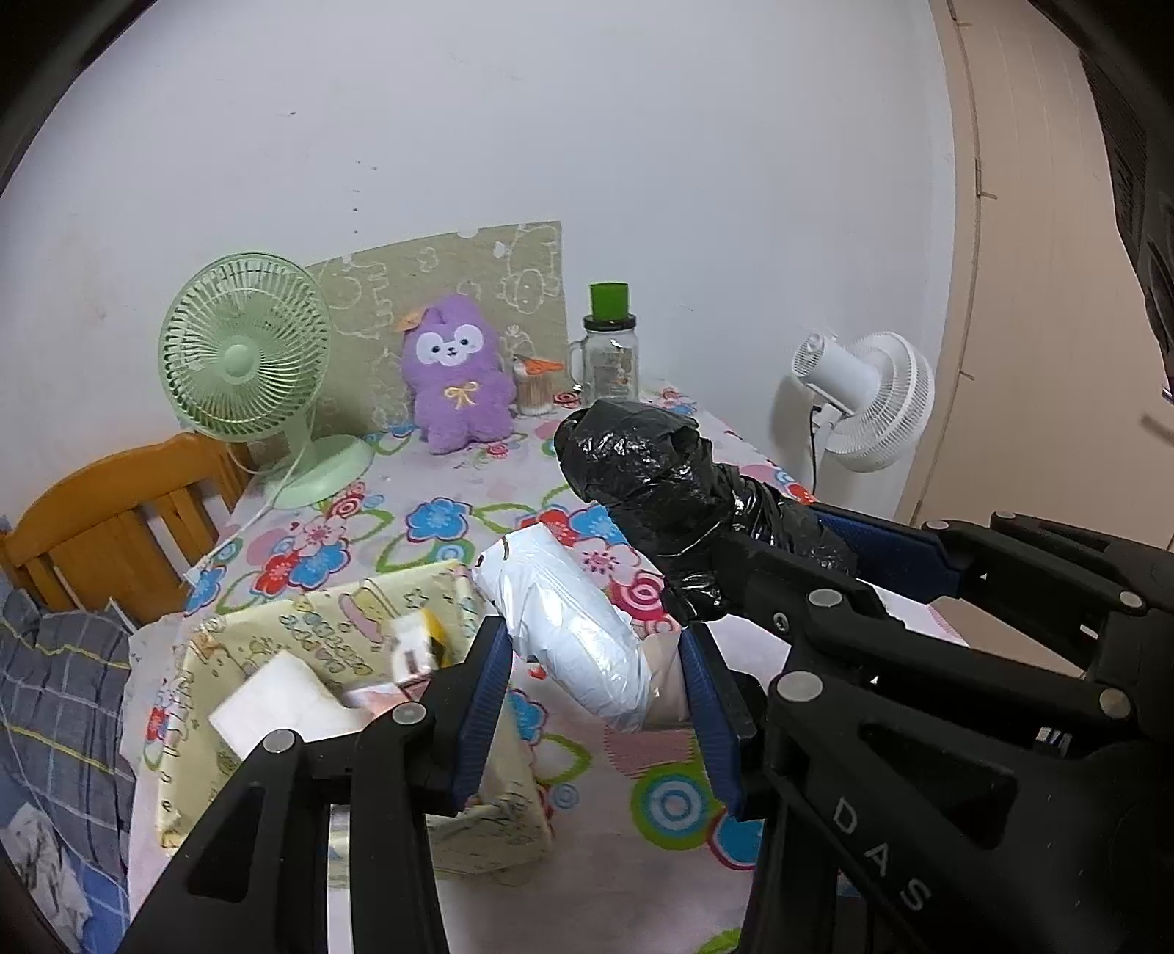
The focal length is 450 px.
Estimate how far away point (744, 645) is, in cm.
30.7
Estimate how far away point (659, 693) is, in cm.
10.8
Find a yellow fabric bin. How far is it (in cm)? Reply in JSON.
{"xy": [220, 660], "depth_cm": 20.9}
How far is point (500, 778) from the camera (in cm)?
14.9
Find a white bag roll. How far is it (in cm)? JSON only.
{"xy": [566, 622], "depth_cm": 11.2}
